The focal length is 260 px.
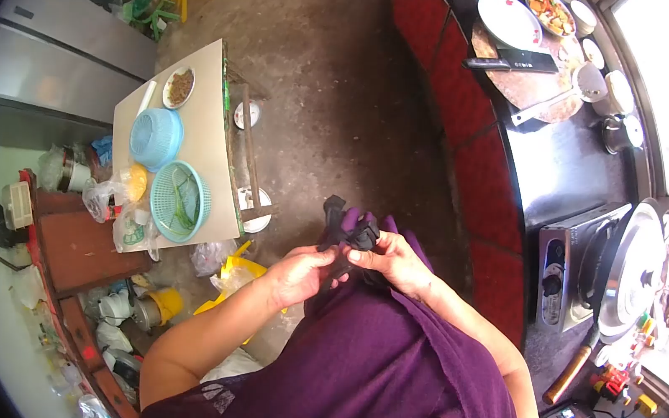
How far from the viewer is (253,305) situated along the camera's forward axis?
1.012ft

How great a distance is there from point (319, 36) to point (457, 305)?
4.830 ft

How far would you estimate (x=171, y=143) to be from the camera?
0.79 metres

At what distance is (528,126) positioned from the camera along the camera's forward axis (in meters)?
0.47

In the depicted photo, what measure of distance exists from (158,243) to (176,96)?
1.837ft

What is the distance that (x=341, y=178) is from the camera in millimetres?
1310

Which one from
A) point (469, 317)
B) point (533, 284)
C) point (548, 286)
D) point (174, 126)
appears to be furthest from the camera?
point (174, 126)

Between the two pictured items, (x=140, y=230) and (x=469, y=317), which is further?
(x=140, y=230)

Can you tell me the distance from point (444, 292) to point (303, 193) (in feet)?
3.51

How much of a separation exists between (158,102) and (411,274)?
112.1cm

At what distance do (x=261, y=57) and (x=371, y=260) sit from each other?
1517mm

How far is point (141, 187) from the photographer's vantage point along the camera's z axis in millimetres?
817

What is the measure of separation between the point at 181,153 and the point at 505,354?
124.8 cm

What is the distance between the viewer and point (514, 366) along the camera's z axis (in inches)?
9.74

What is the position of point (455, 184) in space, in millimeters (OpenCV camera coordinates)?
(604, -119, 1184)

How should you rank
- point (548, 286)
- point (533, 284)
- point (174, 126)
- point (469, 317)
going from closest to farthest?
point (469, 317) < point (548, 286) < point (533, 284) < point (174, 126)

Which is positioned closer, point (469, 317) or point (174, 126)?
point (469, 317)

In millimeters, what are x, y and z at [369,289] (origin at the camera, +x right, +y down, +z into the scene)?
(50, 118, 359)

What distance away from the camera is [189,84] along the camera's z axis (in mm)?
777

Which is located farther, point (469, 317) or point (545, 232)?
point (545, 232)

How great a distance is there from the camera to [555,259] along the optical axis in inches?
17.12

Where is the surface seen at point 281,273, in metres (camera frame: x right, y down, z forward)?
(-0.070, 0.086, 0.328)

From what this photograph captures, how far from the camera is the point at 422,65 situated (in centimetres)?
106.8
